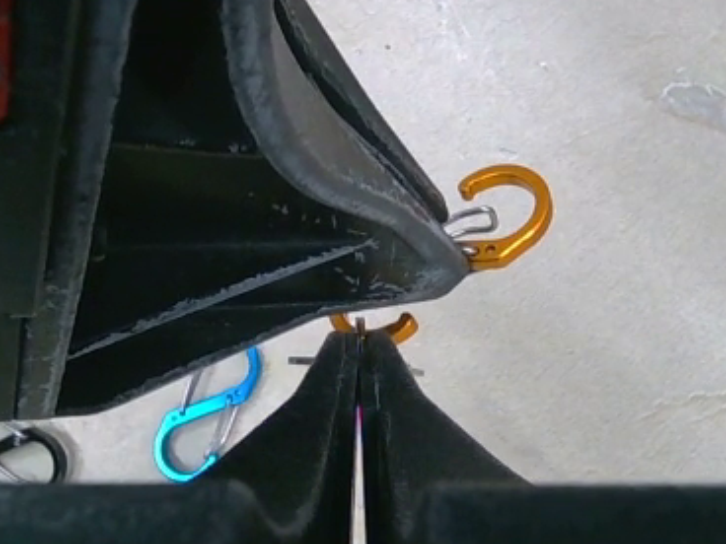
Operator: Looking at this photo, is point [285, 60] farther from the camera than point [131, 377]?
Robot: no
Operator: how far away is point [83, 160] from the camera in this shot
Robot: 6cm
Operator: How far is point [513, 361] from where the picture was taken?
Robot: 25cm
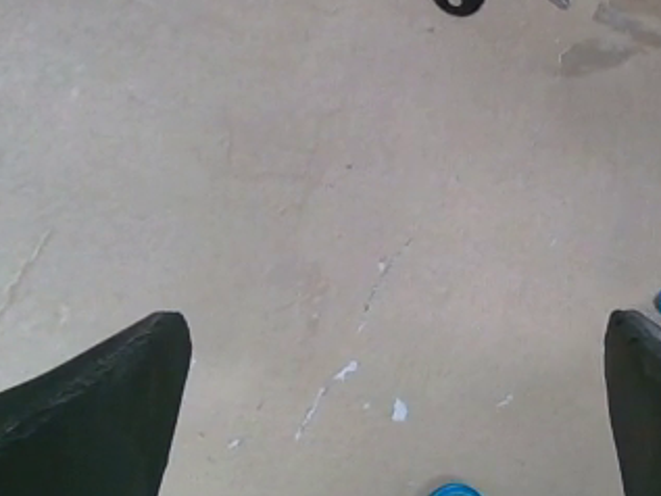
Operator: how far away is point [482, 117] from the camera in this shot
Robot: 29cm
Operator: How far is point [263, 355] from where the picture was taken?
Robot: 27cm
